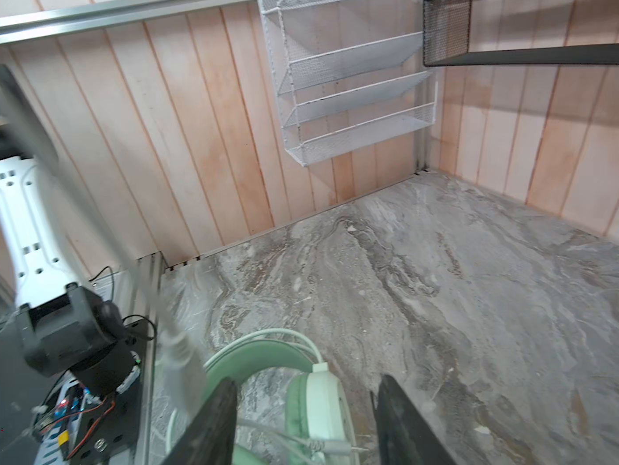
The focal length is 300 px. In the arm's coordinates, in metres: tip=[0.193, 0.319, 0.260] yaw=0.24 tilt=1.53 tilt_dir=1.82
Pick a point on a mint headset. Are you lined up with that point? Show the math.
Mint headset: at (318, 403)
Spot straight below the gripper: below the image
Gap right in the image ≈ -0.015 m
Gap up in the image ≈ 0.088 m
Image right, in the arm's axes = (cos(yaw), sin(yaw)) = (cos(0.24), sin(0.24)) = (0.971, 0.238)
Image up, in the arm's axes = (-sin(yaw), cos(yaw)) = (-0.238, 0.971)
Move = gap right × image right + gap up × image up = -0.015 × (0.971, 0.238) + 0.088 × (-0.238, 0.971) = (-0.036, 0.082) m
Goal = tip + move = (0.193, 0.319) + (-0.036, 0.082) = (0.157, 0.401) m
Distance to move = √((-0.036)² + 0.082²) = 0.090 m
Lined up (within 0.02 m)? 0.090 ≥ 0.02, so no
